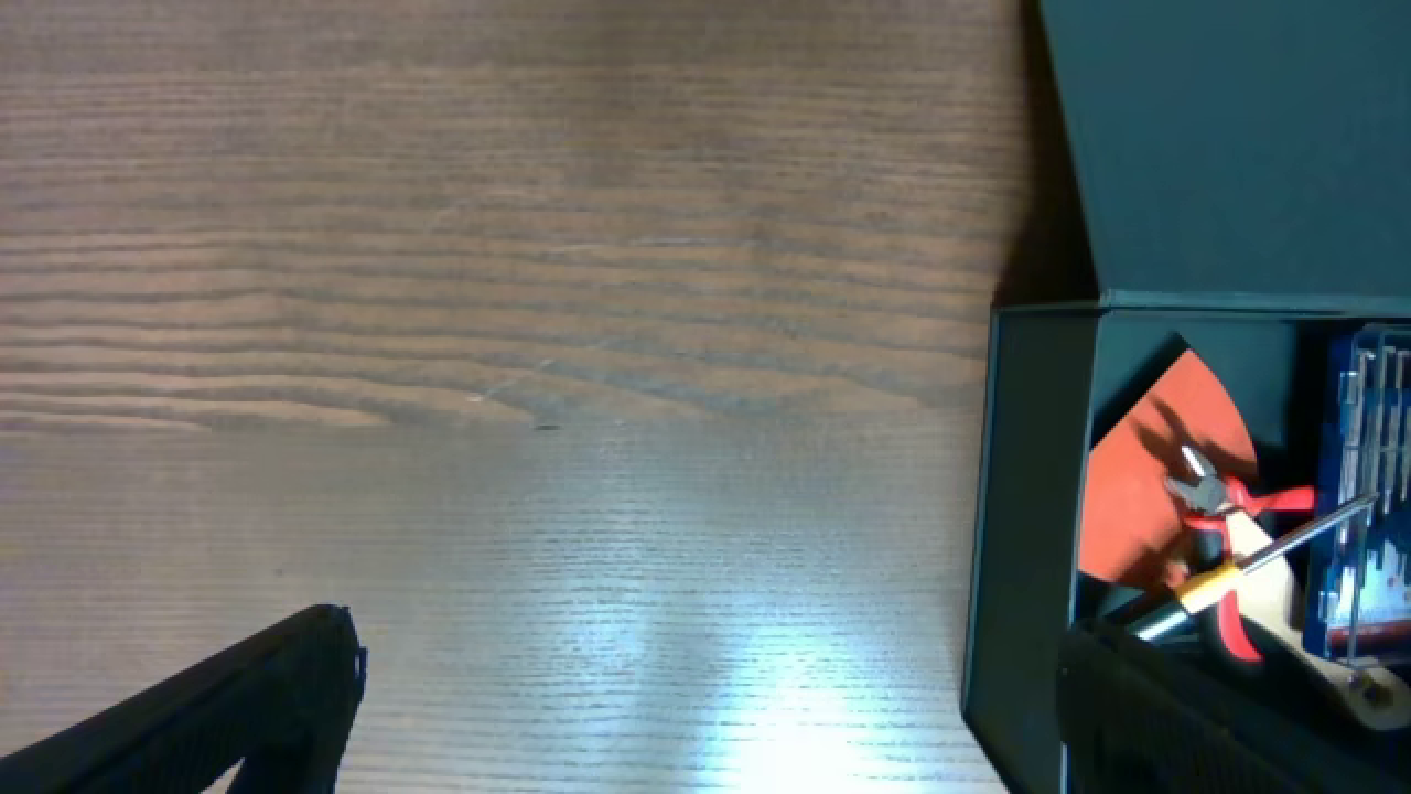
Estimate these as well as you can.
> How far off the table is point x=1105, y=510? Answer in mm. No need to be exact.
16
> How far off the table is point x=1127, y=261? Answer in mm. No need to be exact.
77
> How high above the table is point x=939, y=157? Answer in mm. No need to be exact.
0
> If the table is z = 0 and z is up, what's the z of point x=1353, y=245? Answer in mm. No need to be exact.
72
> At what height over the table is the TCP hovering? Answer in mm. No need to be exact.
205
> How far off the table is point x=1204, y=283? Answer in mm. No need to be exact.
80
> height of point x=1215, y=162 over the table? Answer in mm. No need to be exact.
59
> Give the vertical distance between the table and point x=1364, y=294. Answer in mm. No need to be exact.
80
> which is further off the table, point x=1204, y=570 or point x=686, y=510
point x=1204, y=570
